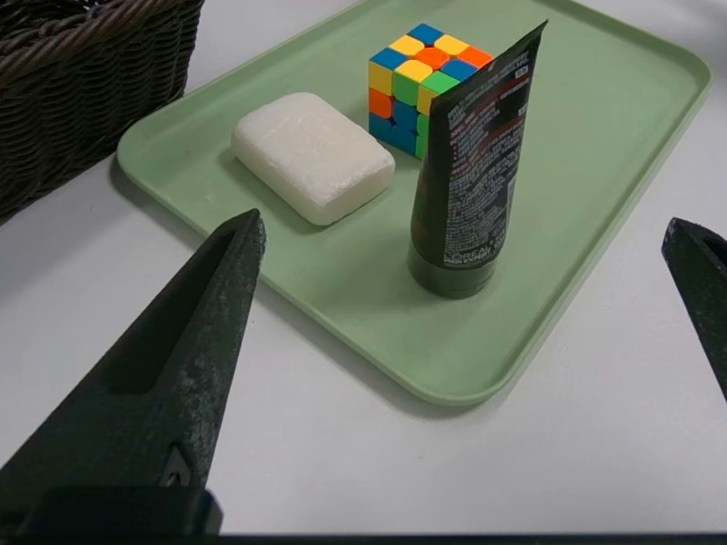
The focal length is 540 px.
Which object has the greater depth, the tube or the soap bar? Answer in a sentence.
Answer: Between the tube and the soap bar, the object deeper in the scene is the soap bar.
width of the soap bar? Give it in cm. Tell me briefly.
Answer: Edge to edge, the soap bar spans 9 centimetres.
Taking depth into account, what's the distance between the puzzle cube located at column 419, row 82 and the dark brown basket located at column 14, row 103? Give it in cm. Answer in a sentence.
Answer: The actual distance between the puzzle cube and the dark brown basket is close to 20 centimetres.
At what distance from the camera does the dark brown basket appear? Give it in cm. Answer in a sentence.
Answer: The z-distance from the camera to the dark brown basket is 24 centimetres.
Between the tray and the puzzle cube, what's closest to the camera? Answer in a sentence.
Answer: Of the tray and the puzzle cube, the lower depth value goes to the puzzle cube.
